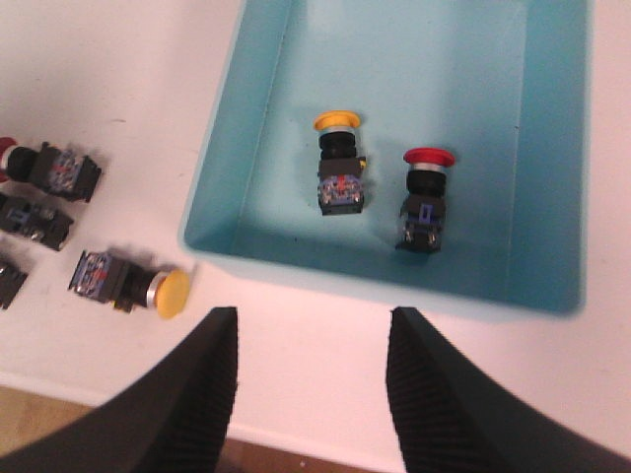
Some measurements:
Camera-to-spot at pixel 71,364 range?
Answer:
0.373m
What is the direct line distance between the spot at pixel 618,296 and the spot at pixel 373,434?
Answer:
0.215m
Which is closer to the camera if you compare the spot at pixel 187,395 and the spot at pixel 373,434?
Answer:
The spot at pixel 187,395
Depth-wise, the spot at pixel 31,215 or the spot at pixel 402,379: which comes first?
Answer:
The spot at pixel 402,379
